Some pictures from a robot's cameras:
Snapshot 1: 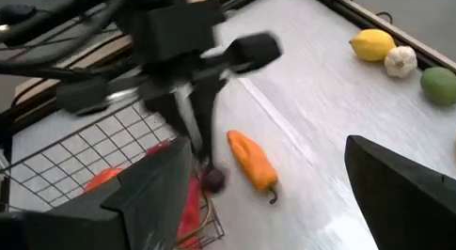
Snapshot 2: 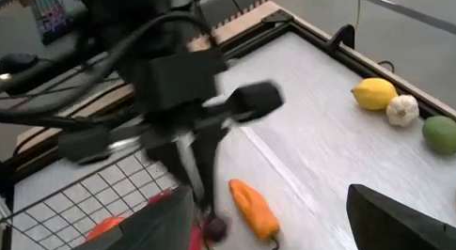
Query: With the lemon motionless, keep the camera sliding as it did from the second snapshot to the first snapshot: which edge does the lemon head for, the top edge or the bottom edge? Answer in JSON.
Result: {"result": "the top edge"}
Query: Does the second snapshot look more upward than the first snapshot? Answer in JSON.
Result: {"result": "yes"}
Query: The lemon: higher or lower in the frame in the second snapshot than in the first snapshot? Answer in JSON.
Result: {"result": "lower"}
